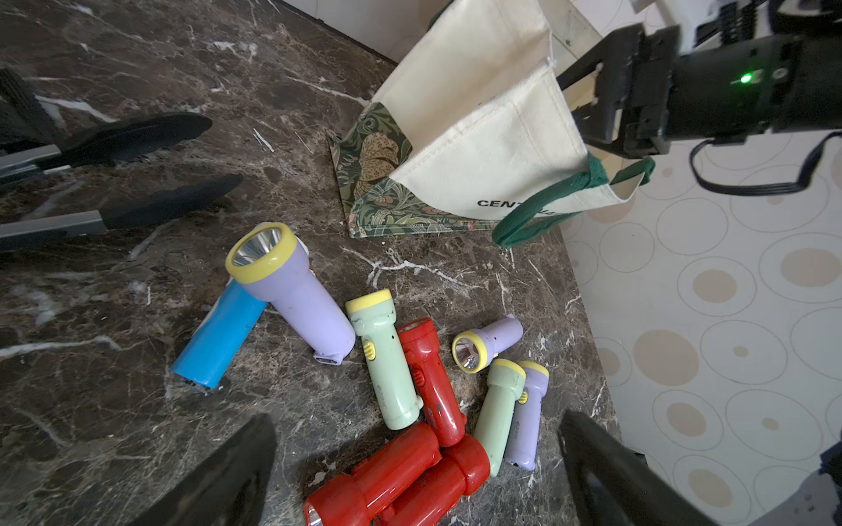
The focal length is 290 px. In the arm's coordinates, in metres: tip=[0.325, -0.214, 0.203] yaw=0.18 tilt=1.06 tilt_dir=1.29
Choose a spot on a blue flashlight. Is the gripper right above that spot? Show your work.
Blue flashlight: at (218, 337)
Where the gripper would land: (265, 416)
Error right in the picture ≈ -0.047 m
Error up in the picture ≈ 0.046 m
Picture right, in the arm's axes = (cos(yaw), sin(yaw)) = (cos(0.18), sin(0.18)) = (0.984, 0.179)
Picture up, in the arm's axes = (-sin(yaw), cos(yaw)) = (-0.179, 0.984)
Move = error right × picture right + error up × picture up = -0.047 × (0.984, 0.179) + 0.046 × (-0.179, 0.984) = (-0.054, 0.037) m
Goal = tip + move = (0.325, -0.214) + (-0.054, 0.037) = (0.271, -0.177) m
Distance to move = √((-0.054)² + 0.037²) = 0.065 m
Lined up (within 0.02 m)? 0.065 ≥ 0.02, so no
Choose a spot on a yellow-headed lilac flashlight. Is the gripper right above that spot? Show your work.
Yellow-headed lilac flashlight: at (295, 301)
Where the gripper would land: (265, 416)
Error right in the picture ≈ -0.010 m (measured in the arm's xy plane; from this camera angle, the point appears right of the landing spot)
Error up in the picture ≈ 0.070 m
Picture right, in the arm's axes = (cos(yaw), sin(yaw)) = (cos(0.18), sin(0.18)) = (0.984, 0.179)
Picture up, in the arm's axes = (-sin(yaw), cos(yaw)) = (-0.179, 0.984)
Move = error right × picture right + error up × picture up = -0.010 × (0.984, 0.179) + 0.070 × (-0.179, 0.984) = (-0.022, 0.067) m
Goal = tip + move = (0.325, -0.214) + (-0.022, 0.067) = (0.303, -0.147) m
Distance to move = √((-0.022)² + 0.067²) = 0.071 m
Lined up (within 0.02 m)? 0.071 ≥ 0.02, so no
